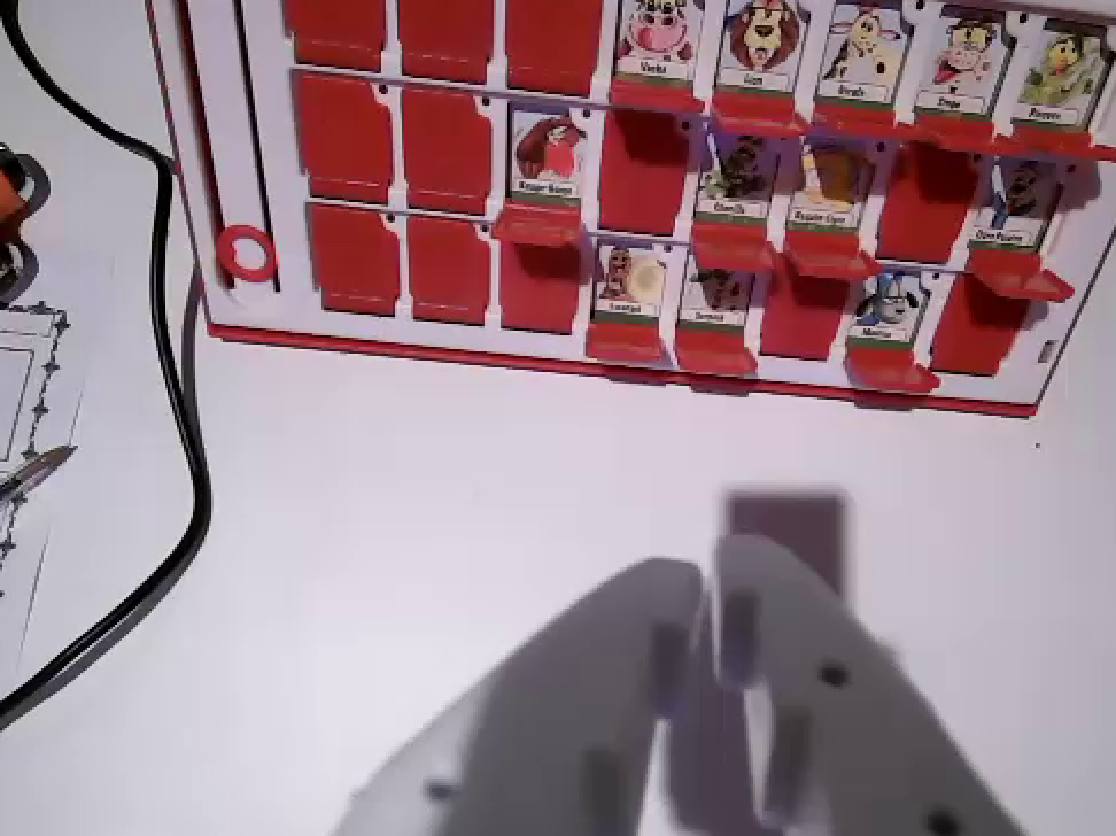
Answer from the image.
Operator: Determine the distance from the red flap board @ <347, 31> to the small card @ <547, 141>. [millimetres] A rough figure will do. Say it as you would aloud.
Robot: Sixty-eight millimetres.
Operator: Does the small card @ <547, 141> measure wider than 10 millimetres across?
Robot: Yes.
Operator: What's the range from the camera to the red flap board @ <347, 31>, in millimetres? A rough figure will do. Say it as you would aloud.
Robot: Two hundred forty-five millimetres.
